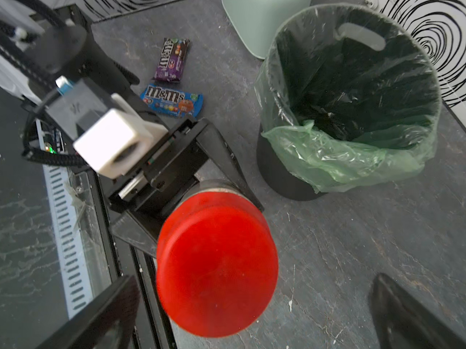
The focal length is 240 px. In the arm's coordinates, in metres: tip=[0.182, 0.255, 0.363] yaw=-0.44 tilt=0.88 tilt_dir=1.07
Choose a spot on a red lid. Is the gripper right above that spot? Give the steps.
Red lid: at (215, 245)
Going straight down, the gripper lands at: (249, 281)
Error right in the image ≈ -0.018 m
Error up in the image ≈ 0.016 m
Image right, in the arm's axes = (cos(yaw), sin(yaw)) = (cos(-0.44), sin(-0.44)) = (0.905, -0.426)
Image up, in the arm's axes = (-sin(yaw), cos(yaw)) = (0.426, 0.905)
Move = error right × image right + error up × image up = -0.018 × (0.905, -0.426) + 0.016 × (0.426, 0.905) = (-0.009, 0.022) m
New position = tip + move = (0.182, 0.255) + (-0.009, 0.022) = (0.173, 0.277) m
Length of the move = √((-0.009)² + 0.022²) = 0.024 m
Lined up (within 0.02 m)? 0.024 ≥ 0.02, so no
